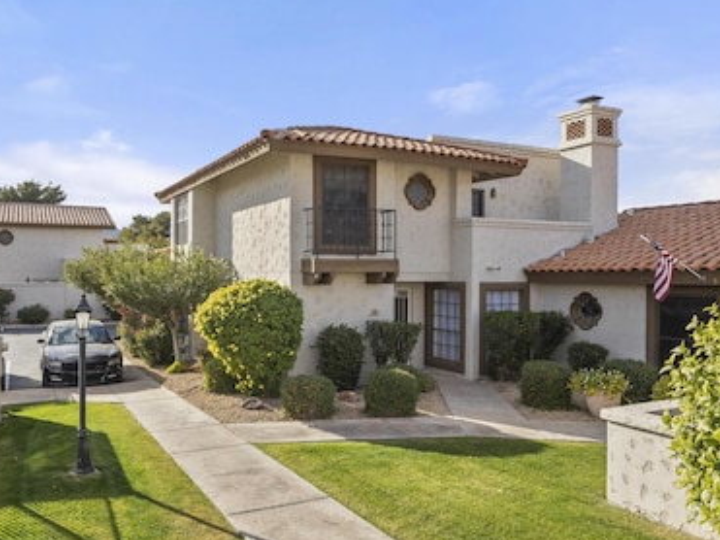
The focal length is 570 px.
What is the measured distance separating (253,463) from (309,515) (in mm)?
2115

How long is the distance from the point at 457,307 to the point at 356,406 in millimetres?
5181

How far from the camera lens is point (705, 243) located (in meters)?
15.0

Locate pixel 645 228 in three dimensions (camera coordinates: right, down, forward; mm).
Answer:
(8306, -1212, 18031)

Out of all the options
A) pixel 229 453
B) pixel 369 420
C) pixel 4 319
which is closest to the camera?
pixel 229 453

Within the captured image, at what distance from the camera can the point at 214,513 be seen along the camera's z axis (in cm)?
677

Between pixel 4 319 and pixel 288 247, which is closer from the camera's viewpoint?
pixel 288 247

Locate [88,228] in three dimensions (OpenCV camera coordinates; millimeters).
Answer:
(-18910, -2894, 37920)

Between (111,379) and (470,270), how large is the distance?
10402mm

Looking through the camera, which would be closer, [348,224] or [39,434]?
[39,434]

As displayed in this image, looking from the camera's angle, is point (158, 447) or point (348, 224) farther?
point (348, 224)

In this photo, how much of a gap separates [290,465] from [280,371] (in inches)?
160

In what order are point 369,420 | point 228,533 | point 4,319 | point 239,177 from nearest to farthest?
point 228,533 → point 369,420 → point 239,177 → point 4,319

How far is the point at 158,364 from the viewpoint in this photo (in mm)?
17927

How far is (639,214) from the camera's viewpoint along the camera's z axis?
1988cm

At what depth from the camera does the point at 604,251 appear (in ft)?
54.3

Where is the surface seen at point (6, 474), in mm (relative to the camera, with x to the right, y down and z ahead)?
(-5255, 3045, 7911)

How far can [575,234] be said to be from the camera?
59.1 ft

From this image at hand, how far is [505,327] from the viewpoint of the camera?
610 inches

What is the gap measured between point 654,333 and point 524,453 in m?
6.47

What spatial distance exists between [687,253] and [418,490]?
10.4m

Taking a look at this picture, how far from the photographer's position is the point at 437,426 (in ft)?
37.3

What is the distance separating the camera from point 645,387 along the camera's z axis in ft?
43.2
